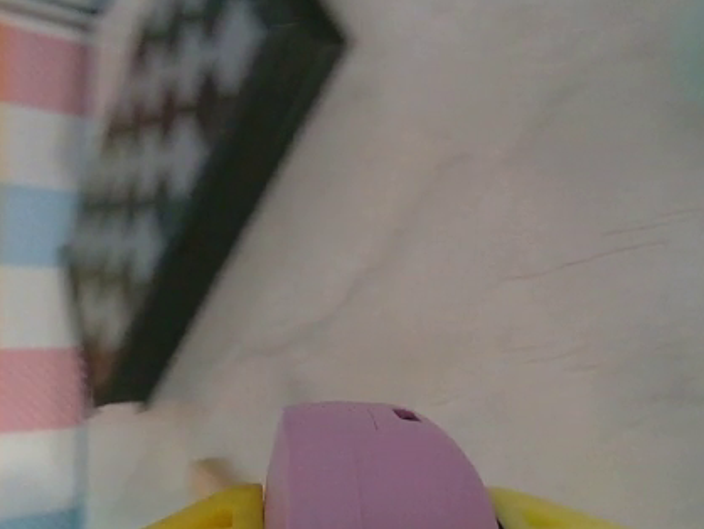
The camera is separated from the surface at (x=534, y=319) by 24.4 centimeters.
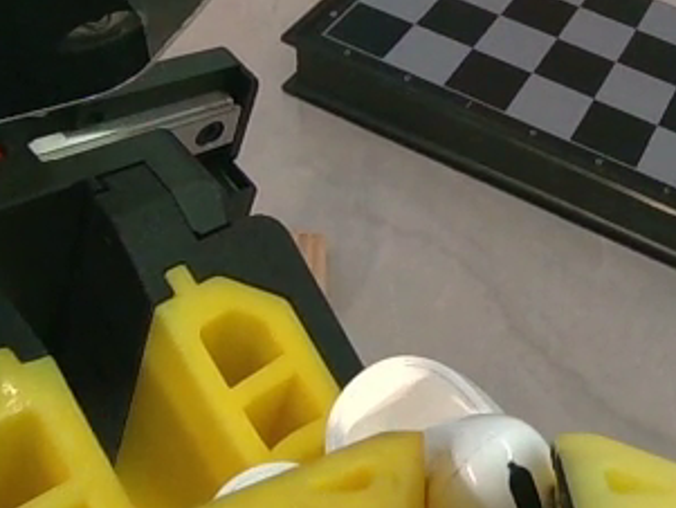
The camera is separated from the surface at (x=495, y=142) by 48.0 centimeters.
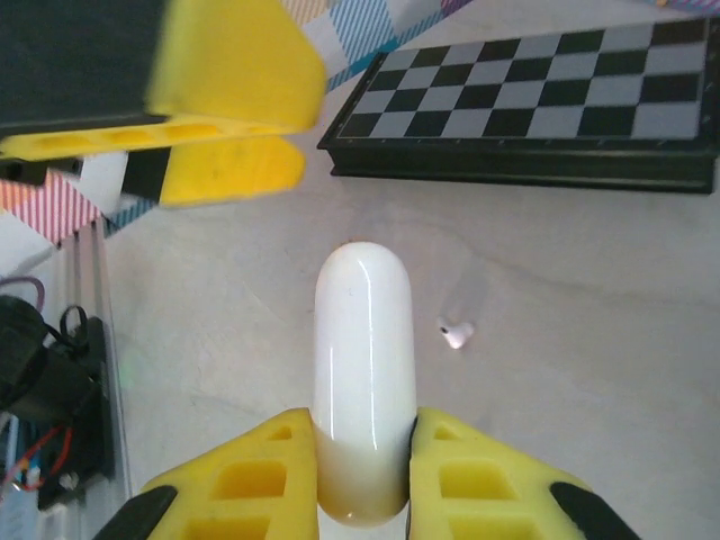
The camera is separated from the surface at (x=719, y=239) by 31.4 centimeters.
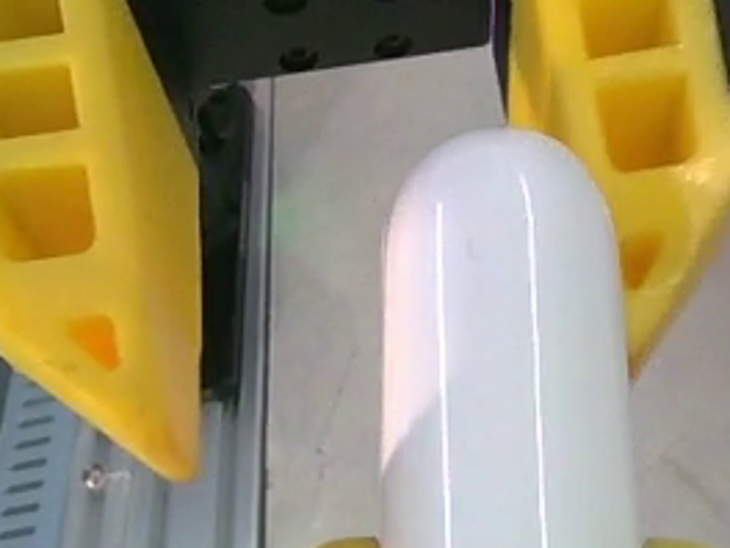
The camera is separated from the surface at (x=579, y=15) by 11.7 centimeters.
